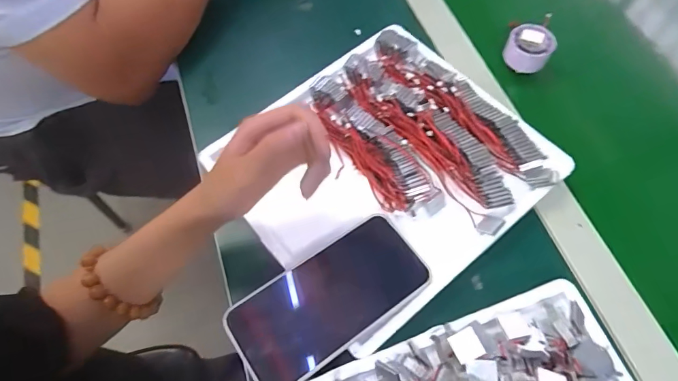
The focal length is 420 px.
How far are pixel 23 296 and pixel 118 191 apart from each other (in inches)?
15.06

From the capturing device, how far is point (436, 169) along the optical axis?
1.314 feet

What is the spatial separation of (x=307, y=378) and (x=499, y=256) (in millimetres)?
204

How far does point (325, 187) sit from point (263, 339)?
0.499 feet

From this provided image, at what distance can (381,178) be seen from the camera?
400mm

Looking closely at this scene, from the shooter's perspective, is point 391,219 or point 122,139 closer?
point 391,219

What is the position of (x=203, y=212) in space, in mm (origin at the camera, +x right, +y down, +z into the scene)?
(-102, 17, 316)

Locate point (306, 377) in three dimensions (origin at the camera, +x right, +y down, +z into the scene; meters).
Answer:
(-0.025, 0.144, 0.323)

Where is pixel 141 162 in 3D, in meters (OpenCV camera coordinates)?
(-0.321, -0.045, 0.683)

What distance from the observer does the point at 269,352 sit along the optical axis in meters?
0.326

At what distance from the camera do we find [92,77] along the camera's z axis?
453 millimetres

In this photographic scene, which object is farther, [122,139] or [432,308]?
[122,139]

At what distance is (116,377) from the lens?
17.02 inches

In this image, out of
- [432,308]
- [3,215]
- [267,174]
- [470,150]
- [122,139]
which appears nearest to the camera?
[267,174]

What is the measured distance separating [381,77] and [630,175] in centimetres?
115.9

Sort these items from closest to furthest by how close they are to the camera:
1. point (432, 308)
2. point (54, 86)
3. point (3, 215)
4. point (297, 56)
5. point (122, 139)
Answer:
point (432, 308), point (297, 56), point (54, 86), point (122, 139), point (3, 215)

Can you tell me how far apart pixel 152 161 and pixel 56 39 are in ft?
0.964

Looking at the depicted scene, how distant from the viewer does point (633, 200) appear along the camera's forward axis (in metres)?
1.256

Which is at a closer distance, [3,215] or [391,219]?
[391,219]

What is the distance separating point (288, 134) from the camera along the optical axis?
0.939ft

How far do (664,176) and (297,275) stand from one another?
1267 millimetres

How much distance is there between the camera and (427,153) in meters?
0.405

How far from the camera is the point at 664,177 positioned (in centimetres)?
118.5
